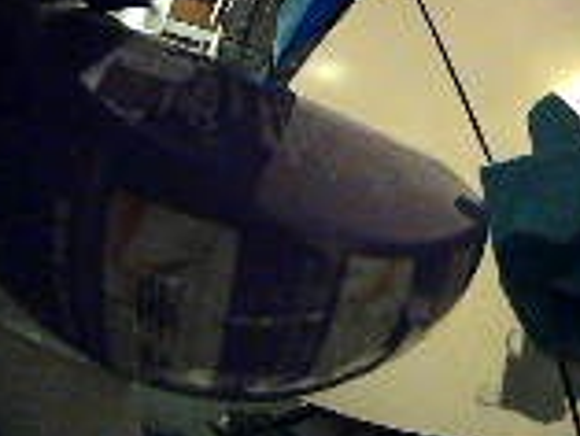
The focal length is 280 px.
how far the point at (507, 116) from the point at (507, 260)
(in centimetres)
16.3 centimetres
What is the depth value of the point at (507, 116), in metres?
0.221 metres
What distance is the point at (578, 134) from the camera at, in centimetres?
13.9 centimetres
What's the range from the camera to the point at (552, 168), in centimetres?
15.3 centimetres
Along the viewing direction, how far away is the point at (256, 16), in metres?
3.846 metres
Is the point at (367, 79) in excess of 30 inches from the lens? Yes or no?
No
